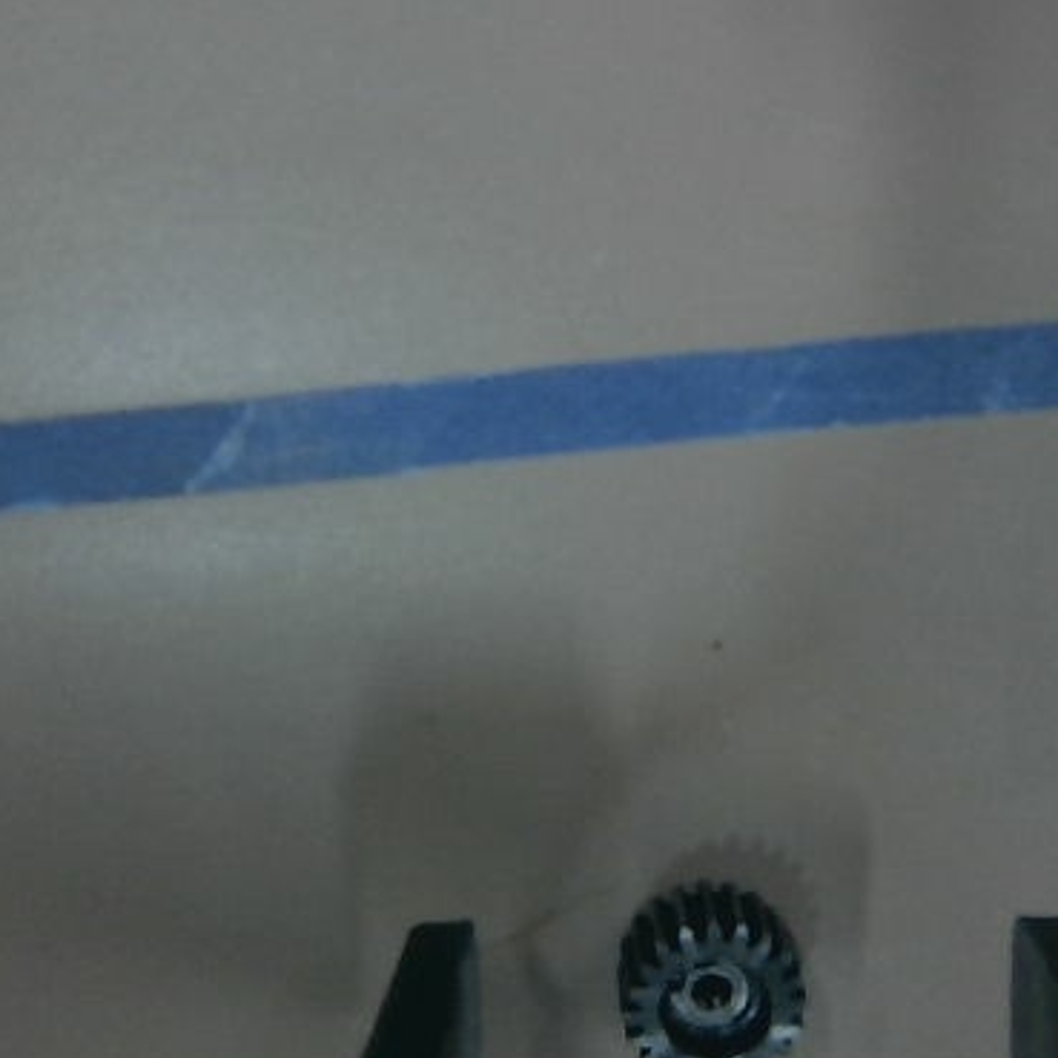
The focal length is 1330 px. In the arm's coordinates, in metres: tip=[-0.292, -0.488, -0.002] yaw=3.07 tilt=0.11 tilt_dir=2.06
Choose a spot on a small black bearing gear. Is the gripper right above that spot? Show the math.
Small black bearing gear: at (718, 984)
Spot straight below the gripper: (738, 972)
Gap right in the image ≈ -0.003 m
Gap up in the image ≈ -0.002 m
Image right, in the arm's axes = (cos(yaw), sin(yaw)) = (cos(3.07), sin(3.07)) = (-0.997, 0.072)
Image up, in the arm's axes = (-sin(yaw), cos(yaw)) = (-0.072, -0.997)
Move = gap right · image right + gap up · image up = -0.003 · (-0.997, 0.072) + (-0.002) · (-0.072, -0.997) = (0.003, 0.002) m
New position = tip + move = (-0.292, -0.488) + (0.003, 0.002) = (-0.289, -0.486) m
Length of the move = √(0.003² + 0.002²) = 0.004 m
Lined up (within 0.02 m)? 0.004 < 0.02, so yes
